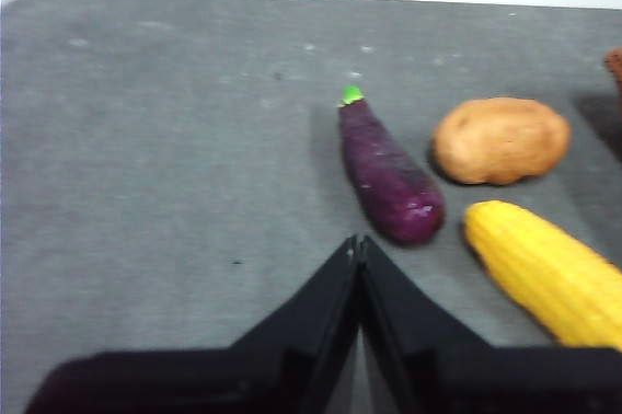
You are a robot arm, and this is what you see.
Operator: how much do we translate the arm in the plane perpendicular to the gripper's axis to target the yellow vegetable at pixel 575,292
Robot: Right 0.100 m, down 0.070 m
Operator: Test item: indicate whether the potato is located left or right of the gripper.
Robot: Right
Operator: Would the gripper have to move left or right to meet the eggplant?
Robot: Right
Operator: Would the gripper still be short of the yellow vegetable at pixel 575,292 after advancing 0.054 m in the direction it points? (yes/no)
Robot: Yes
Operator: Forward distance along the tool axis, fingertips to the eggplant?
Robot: Around 0.138 m
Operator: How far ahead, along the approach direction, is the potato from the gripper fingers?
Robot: Around 0.198 m
